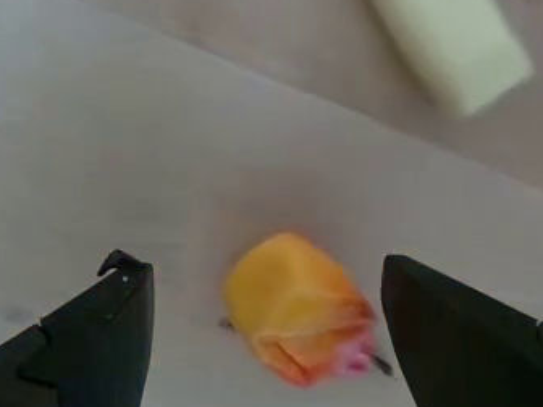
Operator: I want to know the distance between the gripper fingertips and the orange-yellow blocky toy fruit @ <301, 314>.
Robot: 0.5 inches
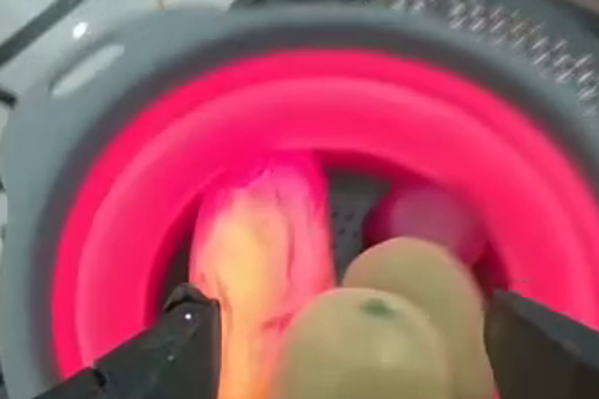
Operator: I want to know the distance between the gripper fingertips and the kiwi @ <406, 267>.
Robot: 2.9 inches
